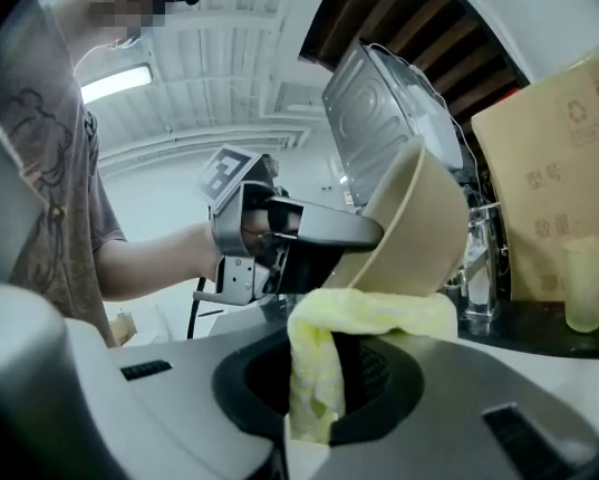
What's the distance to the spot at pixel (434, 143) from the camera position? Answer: 0.43 meters
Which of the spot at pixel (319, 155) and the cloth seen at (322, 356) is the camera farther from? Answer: the spot at pixel (319, 155)
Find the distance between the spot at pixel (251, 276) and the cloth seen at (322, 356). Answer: 0.09 meters
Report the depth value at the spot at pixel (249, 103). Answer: 1.74 meters
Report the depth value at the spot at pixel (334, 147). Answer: 2.59 meters
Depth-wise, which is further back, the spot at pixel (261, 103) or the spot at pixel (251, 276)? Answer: the spot at pixel (261, 103)
